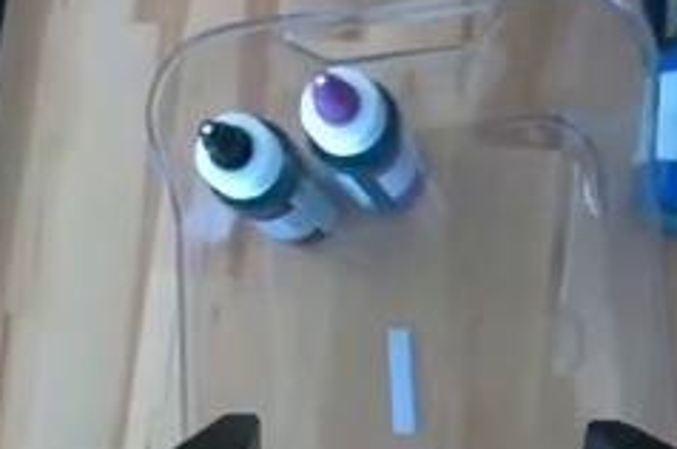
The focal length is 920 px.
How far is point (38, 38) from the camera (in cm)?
45.3
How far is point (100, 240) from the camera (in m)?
0.433
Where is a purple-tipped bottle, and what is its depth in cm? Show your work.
Location: (362, 146)
Opposite edges: (320, 161), (399, 122)
Size in pixels = sqrt((399 - 320)^2 + (161 - 122)^2) = 88 px
Real size: about 3.2 cm
Distance from the camera = focal length * real size / size in pixels = 920 * 3.2 / 88 = 33.5 cm
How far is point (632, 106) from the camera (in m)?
0.390
